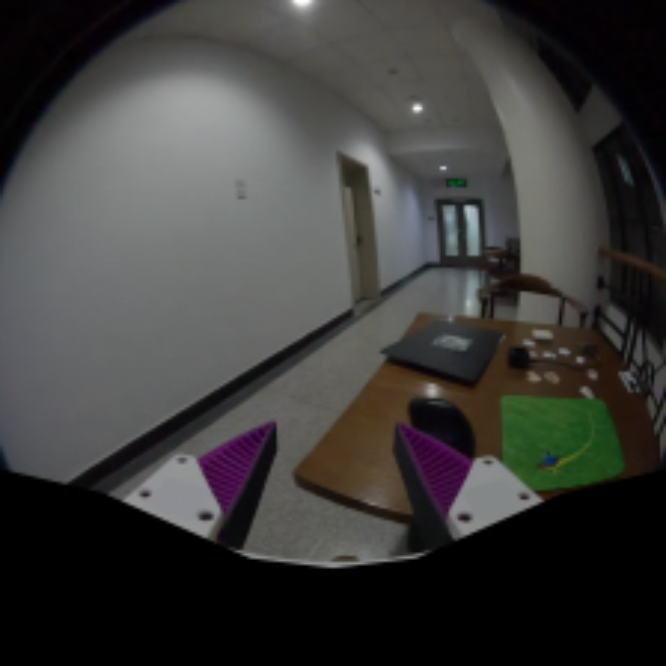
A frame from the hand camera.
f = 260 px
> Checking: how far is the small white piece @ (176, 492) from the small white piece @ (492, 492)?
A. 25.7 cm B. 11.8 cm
B
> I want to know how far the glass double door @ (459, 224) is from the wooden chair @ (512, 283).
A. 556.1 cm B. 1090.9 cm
A
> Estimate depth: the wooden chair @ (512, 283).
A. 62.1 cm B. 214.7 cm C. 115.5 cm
C
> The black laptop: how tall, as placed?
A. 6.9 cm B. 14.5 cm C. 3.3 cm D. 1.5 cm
D
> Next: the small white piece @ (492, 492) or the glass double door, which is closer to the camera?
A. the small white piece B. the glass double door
A
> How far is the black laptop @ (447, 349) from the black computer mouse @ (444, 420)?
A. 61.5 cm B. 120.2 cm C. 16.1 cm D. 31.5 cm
D
